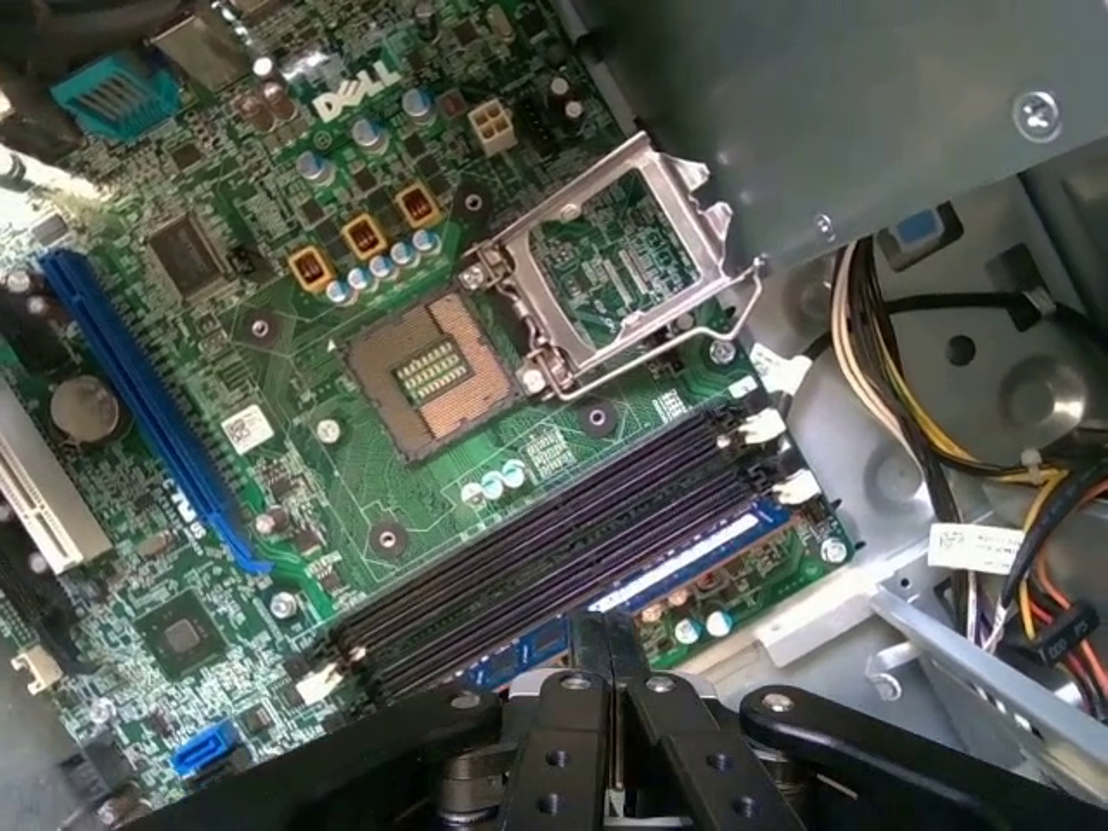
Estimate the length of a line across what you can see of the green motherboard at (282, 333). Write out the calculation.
Real span: about 15.7 cm
Endpoints: (137, 141), (449, 554)
Span in the image = sqrt((449 - 137)^2 + (554 - 141)^2) = 518 px
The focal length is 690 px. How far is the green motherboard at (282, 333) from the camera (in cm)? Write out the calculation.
Distance from the camera = focal length * real span / span in the image = 690 * 15.7 / 518 = 20.9 cm
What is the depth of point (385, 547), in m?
0.213
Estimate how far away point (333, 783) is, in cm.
8.7
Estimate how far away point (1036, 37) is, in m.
0.076
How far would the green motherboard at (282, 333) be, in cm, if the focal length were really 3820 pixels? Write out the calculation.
Distance from the camera = focal length * real span / span in the image = 3820 * 15.7 / 518 = 115.8 cm
